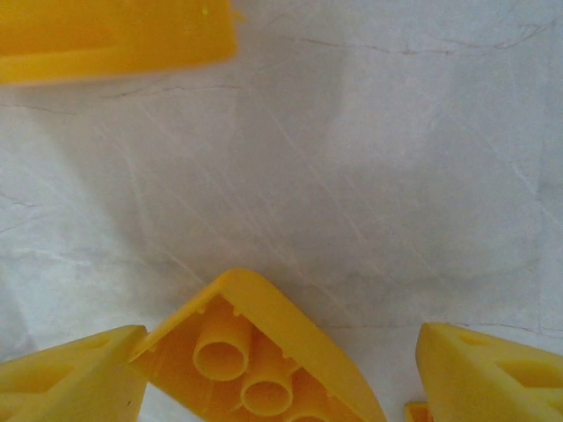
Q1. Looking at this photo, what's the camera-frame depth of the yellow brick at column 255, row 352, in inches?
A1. 3

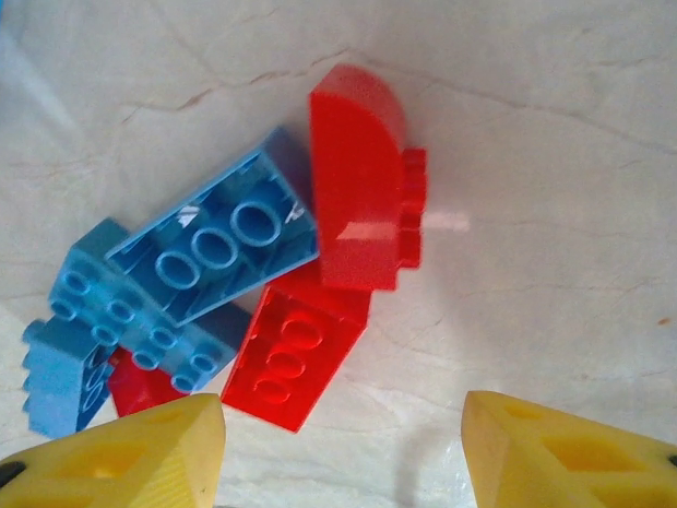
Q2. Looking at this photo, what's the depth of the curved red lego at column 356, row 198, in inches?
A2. 4

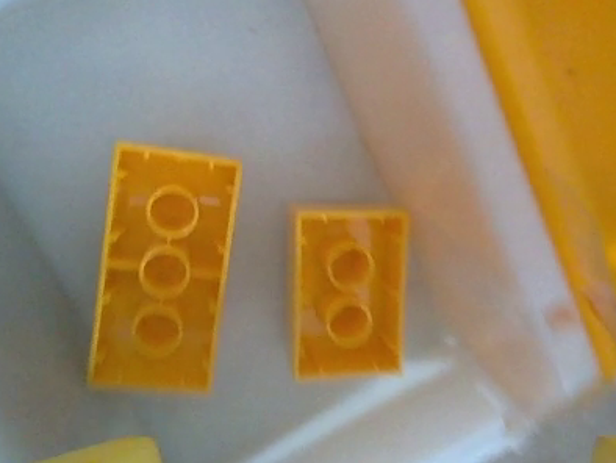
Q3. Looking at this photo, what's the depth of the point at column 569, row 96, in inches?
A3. 8

